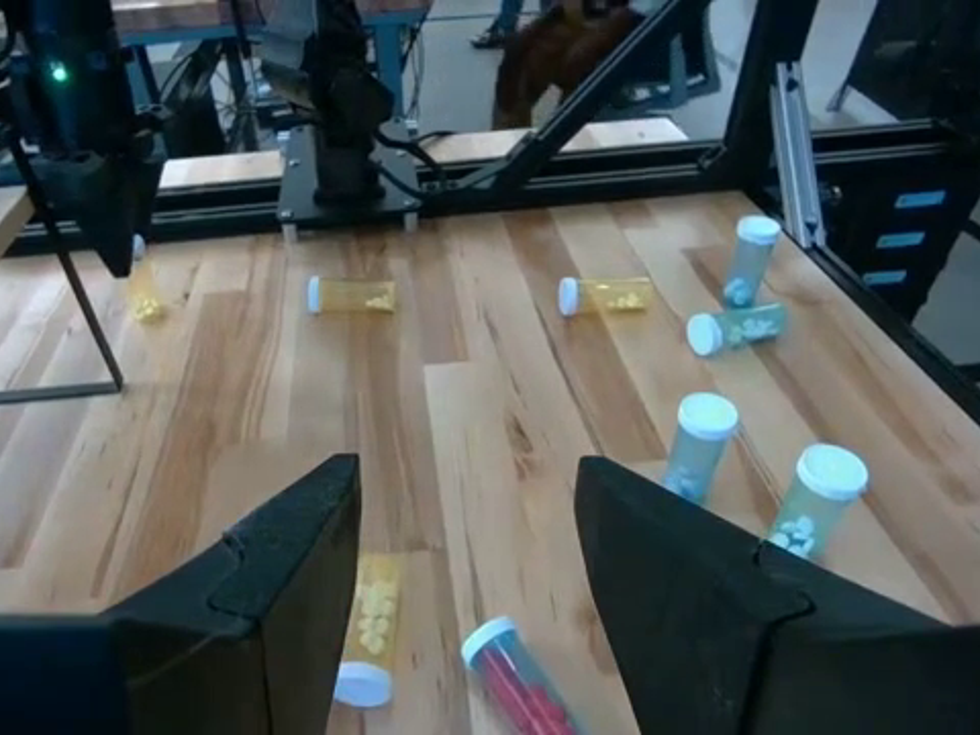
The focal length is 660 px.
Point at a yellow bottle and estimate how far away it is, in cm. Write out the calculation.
Position in the image: (586, 295)
Endpoints: (560, 297), (652, 297)
Apparent size = 652 - 560 = 92 px
True size ≈ 6.9 cm
Depth = focal length · true size / apparent size = 660 · 6.9 / 92 = 49.5 cm
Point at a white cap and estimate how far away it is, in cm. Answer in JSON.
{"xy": [831, 468], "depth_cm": 28.3}
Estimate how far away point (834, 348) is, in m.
0.430
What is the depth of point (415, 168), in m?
0.607
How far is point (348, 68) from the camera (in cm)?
48.1
